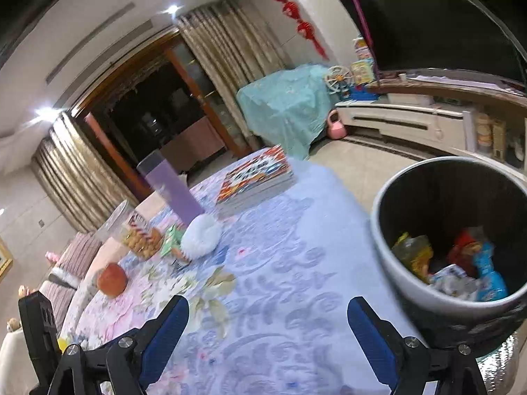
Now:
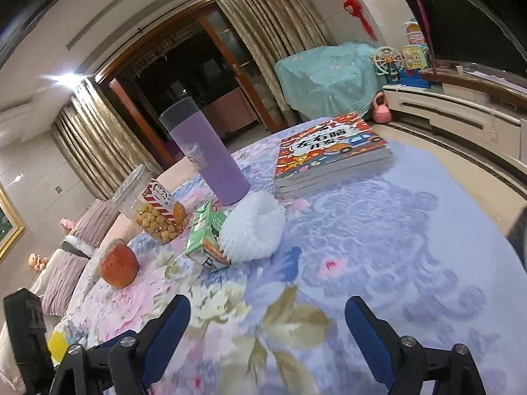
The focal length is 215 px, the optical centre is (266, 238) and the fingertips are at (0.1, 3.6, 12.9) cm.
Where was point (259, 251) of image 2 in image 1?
[203, 251]
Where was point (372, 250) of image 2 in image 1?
[265, 239]
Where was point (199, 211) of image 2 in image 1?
[168, 231]
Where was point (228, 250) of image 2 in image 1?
[186, 252]
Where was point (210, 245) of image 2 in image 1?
[175, 251]
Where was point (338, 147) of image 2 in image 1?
[257, 177]
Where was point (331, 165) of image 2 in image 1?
[250, 190]
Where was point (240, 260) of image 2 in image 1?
[194, 258]
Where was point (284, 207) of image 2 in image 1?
[222, 222]
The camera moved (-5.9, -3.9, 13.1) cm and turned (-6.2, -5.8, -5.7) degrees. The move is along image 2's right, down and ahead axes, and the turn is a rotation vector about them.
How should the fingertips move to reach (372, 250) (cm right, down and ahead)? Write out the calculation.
Same point in image 1: (265, 239)
Lens distortion: too large to triangulate
Depth: about 16.3 cm
Right of the camera: about 8.9 cm
Down from the camera: about 1.0 cm
From the fingertips = (right, down, depth) - fingertips = (8.9, 1.0, 16.3) - (0.1, 3.6, 12.9) = (8.8, -2.6, 3.4) cm
Between the fingers? no
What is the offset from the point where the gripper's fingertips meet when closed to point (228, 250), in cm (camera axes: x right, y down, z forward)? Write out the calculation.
Same point in image 1: (186, 252)
Lens distortion: small
Corrected for the turn = (186, 252) rotated by (6.2, 5.8, 5.7) degrees = (210, 222)
Disparity in y = 222 - 250 = -28 px
Pixels from centre = 222 - 238 = -16 px
Depth = (focal length * move down - pixels from centre * move ahead) / disparity = (215 * (-3.9) - (-16) * 13.1) / (-28) = (-838.5 - (-209.6)) / (-28) = -628.9 / (-28) = 22.5 cm
Right of the camera = (x - centre x) * depth / focal length = (228 - 266) * 22.5 / 215 = -4.0 cm
Down from the camera = (y - centre y) * depth / focal length = (250 - 238) * 22.5 / 215 = 1.3 cm
From the fingertips = (right, down, depth) - fingertips = (-4.0, 1.3, 22.5) - (0.1, 3.6, 12.9) = (-4.1, -2.3, 9.6) cm
Between the fingers? no
